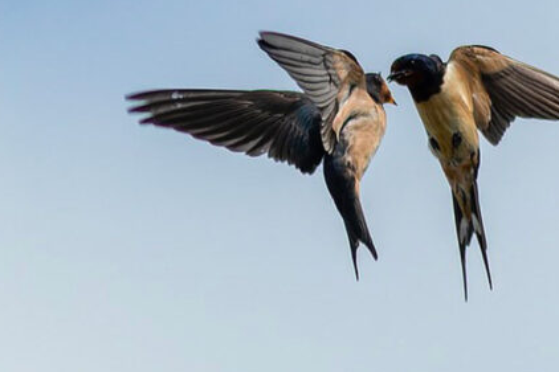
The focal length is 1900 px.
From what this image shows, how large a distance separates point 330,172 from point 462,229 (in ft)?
5.25

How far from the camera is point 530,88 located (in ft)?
38.8

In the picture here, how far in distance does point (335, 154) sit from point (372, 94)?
1.45 ft

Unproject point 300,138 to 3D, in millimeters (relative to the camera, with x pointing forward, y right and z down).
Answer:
(11145, 120, -280)

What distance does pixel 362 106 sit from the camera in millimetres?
10491

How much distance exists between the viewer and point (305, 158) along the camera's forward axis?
11.1 meters

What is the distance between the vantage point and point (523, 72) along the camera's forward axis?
11838 millimetres

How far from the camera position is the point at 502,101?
39.2ft

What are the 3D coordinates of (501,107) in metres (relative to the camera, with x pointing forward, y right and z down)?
(11.97, 1.41, -0.49)

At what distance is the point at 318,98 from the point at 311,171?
816 millimetres

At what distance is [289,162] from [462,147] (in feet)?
3.64

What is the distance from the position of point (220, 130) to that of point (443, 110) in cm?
135

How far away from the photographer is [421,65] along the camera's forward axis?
36.8ft

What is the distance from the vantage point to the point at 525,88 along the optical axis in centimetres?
1184

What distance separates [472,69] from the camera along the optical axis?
38.9 ft

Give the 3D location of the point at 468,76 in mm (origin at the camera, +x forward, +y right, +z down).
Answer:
(11845, 1183, -689)

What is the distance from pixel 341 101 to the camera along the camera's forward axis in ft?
34.2
